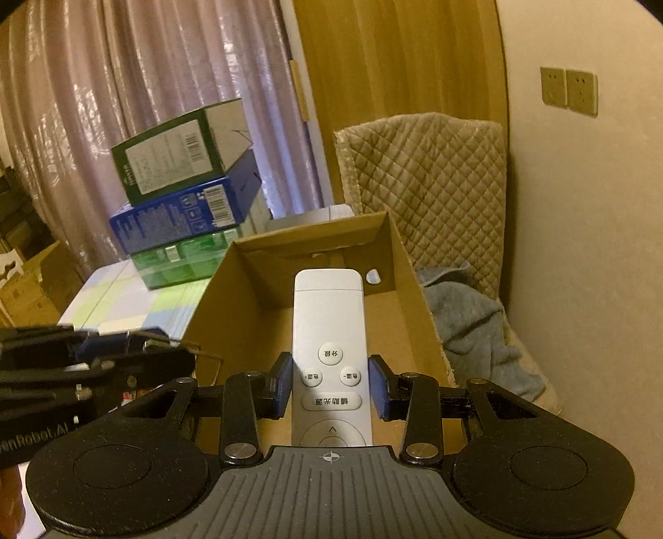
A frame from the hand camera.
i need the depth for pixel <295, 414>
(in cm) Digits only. 13.0
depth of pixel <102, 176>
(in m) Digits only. 1.298
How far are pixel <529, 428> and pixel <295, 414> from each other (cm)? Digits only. 9.9
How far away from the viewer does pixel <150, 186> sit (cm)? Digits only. 46.7
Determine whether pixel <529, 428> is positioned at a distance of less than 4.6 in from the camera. yes
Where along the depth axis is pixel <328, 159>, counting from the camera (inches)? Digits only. 26.7
